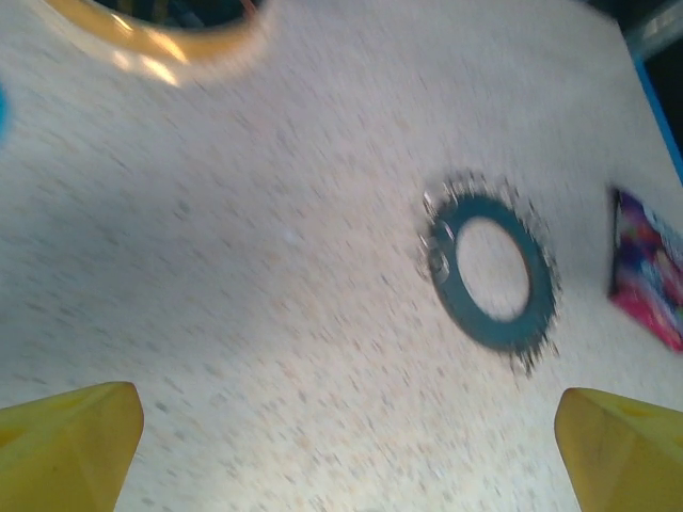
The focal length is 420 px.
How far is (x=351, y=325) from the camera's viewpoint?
262mm

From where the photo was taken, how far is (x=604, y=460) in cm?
7.7

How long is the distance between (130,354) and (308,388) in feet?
0.312

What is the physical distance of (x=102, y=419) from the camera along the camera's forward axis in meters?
0.082

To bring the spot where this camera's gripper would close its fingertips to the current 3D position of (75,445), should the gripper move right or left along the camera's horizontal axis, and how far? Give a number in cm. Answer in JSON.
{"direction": "left", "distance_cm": 4.9}

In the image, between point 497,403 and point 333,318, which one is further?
point 497,403

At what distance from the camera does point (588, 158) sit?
49.3cm

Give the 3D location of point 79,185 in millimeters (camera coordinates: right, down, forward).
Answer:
(-134, -36, 210)

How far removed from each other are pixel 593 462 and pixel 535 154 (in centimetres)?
41.5

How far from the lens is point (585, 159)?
0.487 m

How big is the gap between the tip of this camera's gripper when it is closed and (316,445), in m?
0.153

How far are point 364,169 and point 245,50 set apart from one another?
0.118m

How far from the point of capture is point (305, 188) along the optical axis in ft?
0.914

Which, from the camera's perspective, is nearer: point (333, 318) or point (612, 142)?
point (333, 318)

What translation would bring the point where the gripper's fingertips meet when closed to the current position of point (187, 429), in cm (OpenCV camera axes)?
(-7.6, 5.0, 10.7)

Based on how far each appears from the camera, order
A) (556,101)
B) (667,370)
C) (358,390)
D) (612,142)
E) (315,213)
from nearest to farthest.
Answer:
1. (358,390)
2. (315,213)
3. (667,370)
4. (556,101)
5. (612,142)

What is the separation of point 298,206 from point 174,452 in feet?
0.509

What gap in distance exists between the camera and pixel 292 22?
1.054 ft

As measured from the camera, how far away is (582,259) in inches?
16.39

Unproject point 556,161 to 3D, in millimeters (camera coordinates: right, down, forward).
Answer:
(236, -103, 452)

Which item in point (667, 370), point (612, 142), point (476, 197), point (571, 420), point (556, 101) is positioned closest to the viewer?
point (571, 420)

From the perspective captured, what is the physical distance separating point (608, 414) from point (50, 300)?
21.5 cm

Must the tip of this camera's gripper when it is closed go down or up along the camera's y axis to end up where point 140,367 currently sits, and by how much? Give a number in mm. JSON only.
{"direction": "down", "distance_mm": 20}

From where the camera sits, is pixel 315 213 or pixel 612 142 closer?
pixel 315 213

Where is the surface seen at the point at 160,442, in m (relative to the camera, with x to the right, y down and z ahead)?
(-0.085, 0.087, 0.193)

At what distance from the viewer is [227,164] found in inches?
10.05

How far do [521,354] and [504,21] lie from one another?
40.2 cm
